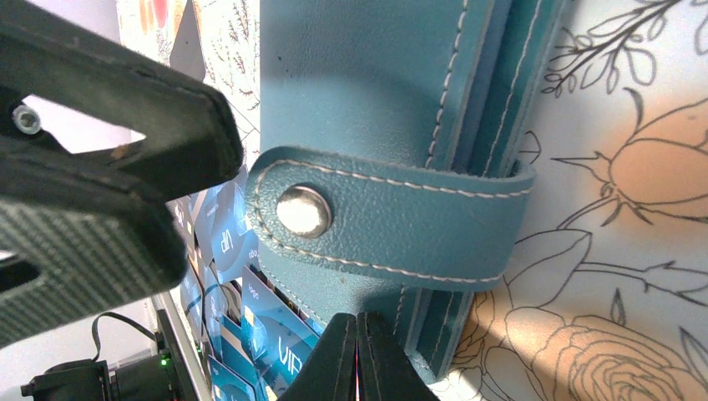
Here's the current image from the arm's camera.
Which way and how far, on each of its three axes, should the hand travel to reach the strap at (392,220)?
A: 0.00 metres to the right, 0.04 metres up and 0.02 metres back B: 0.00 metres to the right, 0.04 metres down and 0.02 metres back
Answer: A
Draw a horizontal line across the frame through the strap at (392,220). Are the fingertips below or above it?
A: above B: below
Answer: B
